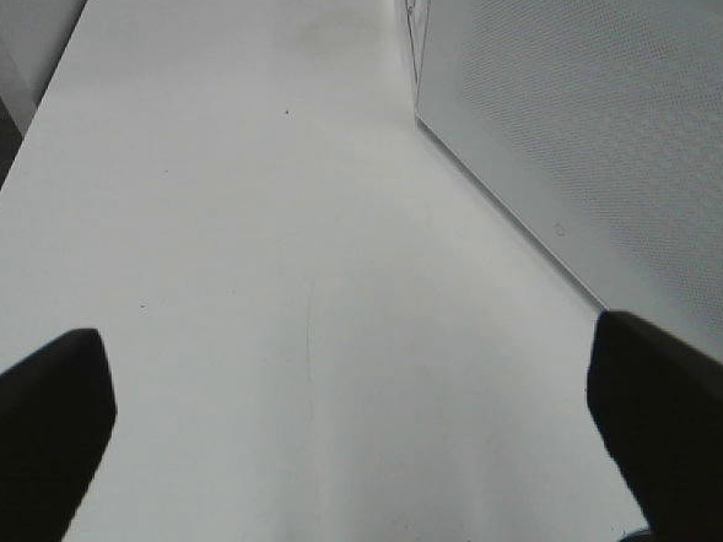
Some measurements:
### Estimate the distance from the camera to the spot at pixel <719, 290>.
~32.5 centimetres

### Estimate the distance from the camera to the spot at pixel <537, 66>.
~38.3 centimetres

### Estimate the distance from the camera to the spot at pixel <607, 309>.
~42.4 centimetres

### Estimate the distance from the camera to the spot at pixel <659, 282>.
~36.3 centimetres

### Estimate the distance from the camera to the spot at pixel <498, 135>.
~44.7 centimetres

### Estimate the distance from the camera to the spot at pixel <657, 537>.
~10.5 centimetres

